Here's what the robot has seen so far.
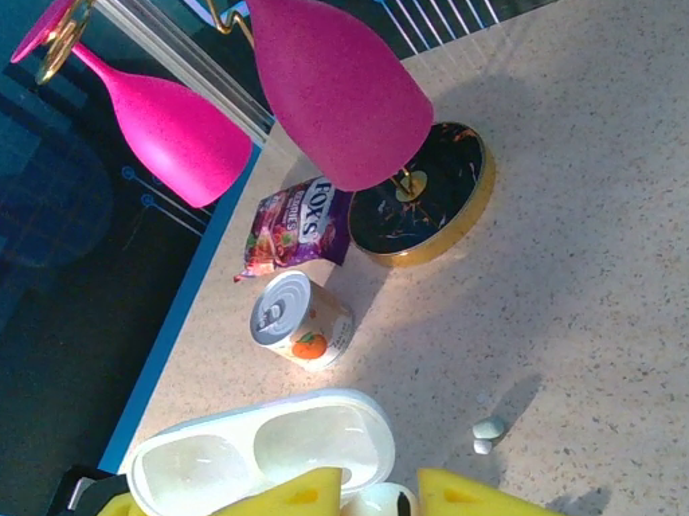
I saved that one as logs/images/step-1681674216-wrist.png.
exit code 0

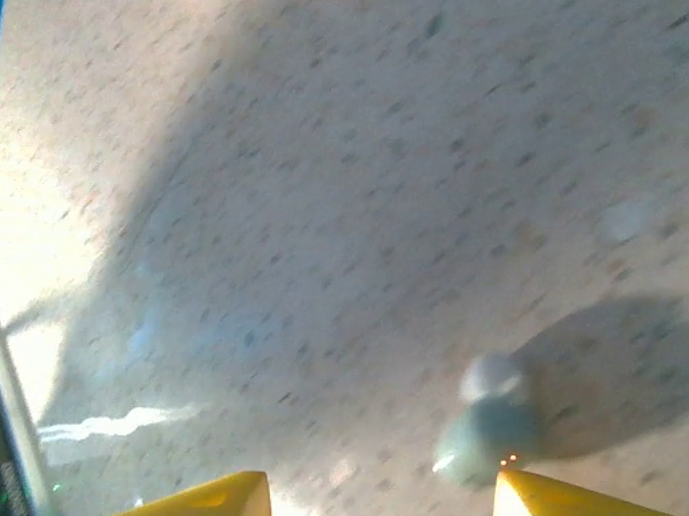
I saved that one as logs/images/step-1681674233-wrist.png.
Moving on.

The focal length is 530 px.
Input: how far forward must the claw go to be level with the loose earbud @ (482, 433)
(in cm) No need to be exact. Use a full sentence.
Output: The fingertips would draw even with the loose earbud @ (482, 433) after a forward move of 2 centimetres.
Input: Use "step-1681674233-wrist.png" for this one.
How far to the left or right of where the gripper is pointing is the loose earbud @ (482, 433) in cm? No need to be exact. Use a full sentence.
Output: The left/right displacement of the loose earbud @ (482, 433) relative to the tool tip is 2 centimetres right.
